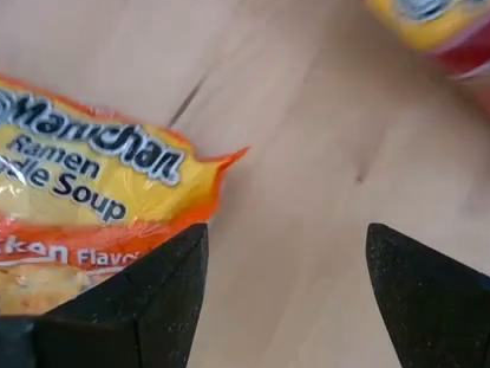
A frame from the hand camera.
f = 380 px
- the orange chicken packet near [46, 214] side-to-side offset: Left 8 cm
